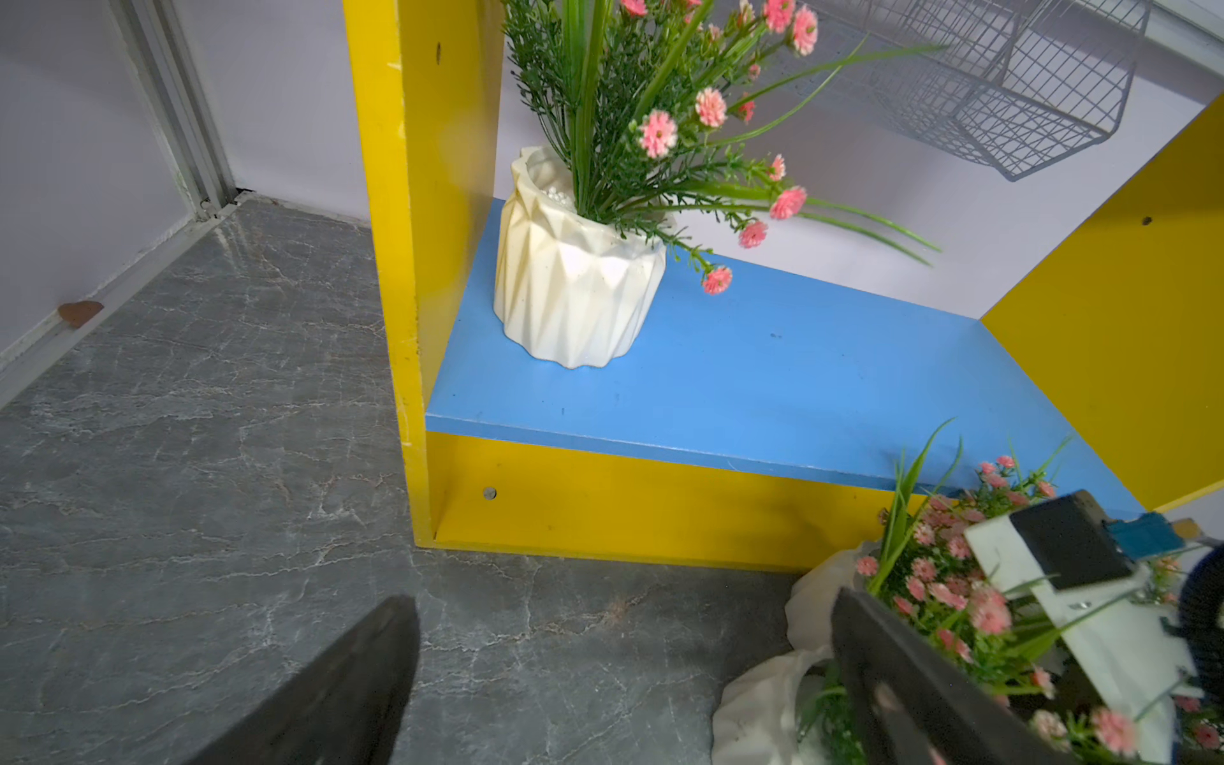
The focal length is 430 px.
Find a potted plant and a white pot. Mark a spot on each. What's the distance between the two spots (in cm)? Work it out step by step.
Potted plant: at (635, 78), depth ≈ 16.1 cm
White pot: at (580, 277), depth ≈ 20.1 cm
Gap across the image ≈ 6.6 cm
Depth gap = 20.1 - 16.1 = 4.0 cm
Straight-line distance = sqrt(gap across the image^2 + depth gap^2) = sqrt(6.6^2 + 4.0^2) = 7.7 cm
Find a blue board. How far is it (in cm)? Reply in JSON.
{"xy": [797, 375], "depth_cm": 29.6}
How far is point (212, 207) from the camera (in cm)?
48.4
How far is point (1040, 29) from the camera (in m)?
0.392
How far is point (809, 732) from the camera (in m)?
0.230
